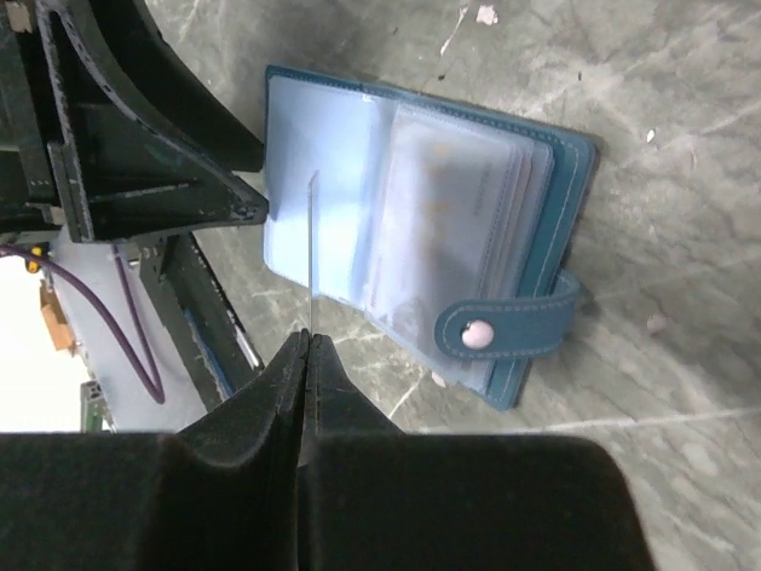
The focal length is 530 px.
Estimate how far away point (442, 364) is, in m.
0.206
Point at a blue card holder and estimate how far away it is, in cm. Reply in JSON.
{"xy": [450, 180], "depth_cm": 18.2}
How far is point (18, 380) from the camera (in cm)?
251.9
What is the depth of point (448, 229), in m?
0.188
